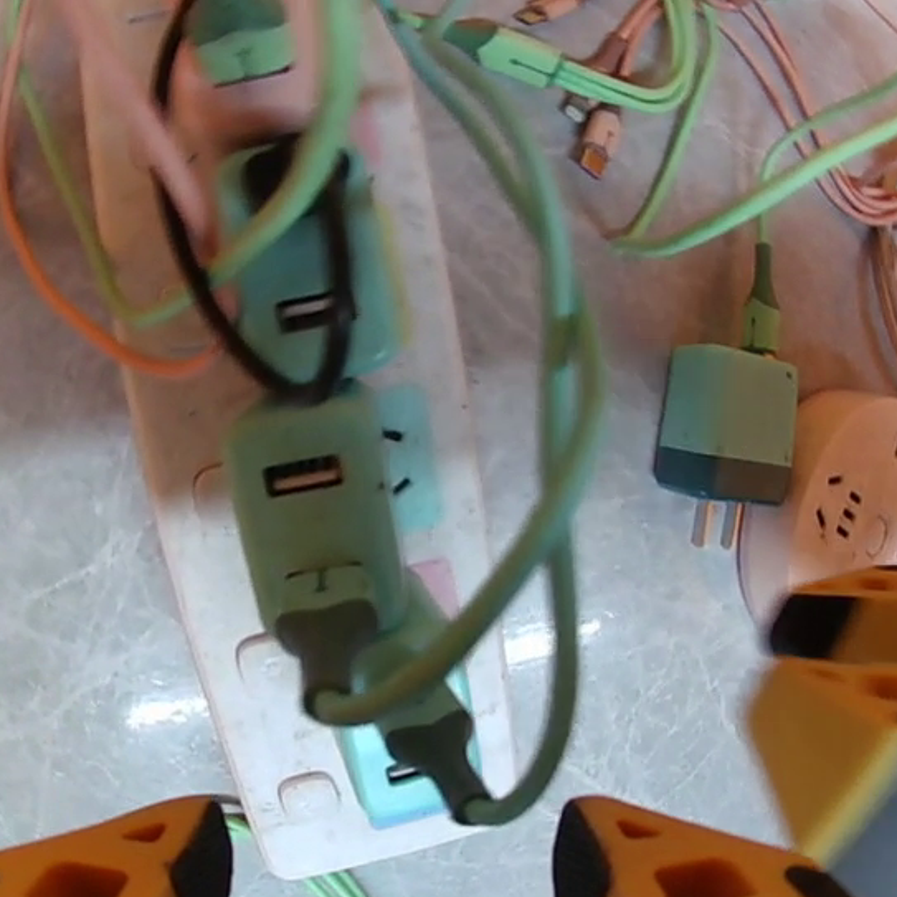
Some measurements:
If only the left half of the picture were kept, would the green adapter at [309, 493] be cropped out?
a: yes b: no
b: no
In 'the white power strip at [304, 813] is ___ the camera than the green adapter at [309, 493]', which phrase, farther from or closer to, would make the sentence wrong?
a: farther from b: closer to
b: closer to
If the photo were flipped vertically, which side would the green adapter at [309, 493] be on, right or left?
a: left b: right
a: left
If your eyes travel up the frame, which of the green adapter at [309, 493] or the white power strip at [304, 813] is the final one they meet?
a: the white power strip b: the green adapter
b: the green adapter
